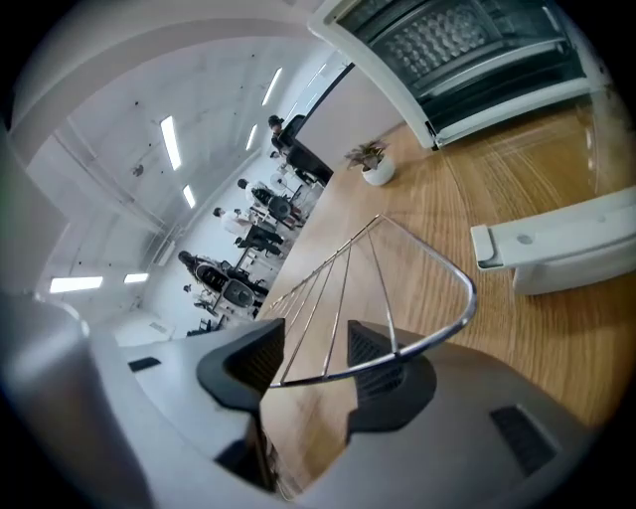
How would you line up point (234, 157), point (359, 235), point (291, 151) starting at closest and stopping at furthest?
point (359, 235), point (291, 151), point (234, 157)

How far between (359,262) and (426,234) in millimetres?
94

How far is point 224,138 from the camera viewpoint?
3.80m

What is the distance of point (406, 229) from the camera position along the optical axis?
0.558 ft

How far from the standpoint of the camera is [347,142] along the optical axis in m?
0.52

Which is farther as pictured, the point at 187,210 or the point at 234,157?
the point at 234,157

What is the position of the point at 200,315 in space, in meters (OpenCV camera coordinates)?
(-3.733, 2.157, 3.845)

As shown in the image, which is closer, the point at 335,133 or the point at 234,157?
the point at 335,133

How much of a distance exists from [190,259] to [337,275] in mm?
2193

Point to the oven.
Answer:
(477, 50)

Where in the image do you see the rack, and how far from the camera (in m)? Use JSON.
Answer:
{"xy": [398, 277], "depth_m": 0.145}

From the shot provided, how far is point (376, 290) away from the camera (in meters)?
0.16

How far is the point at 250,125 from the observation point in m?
4.08

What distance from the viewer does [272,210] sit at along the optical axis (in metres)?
2.91

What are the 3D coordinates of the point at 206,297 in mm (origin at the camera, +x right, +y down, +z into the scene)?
(-3061, 1368, 3484)

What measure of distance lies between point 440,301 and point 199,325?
19.466 ft

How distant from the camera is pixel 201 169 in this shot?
3964 mm

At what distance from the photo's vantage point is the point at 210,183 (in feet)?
14.11

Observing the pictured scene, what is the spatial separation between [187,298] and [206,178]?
4.04m
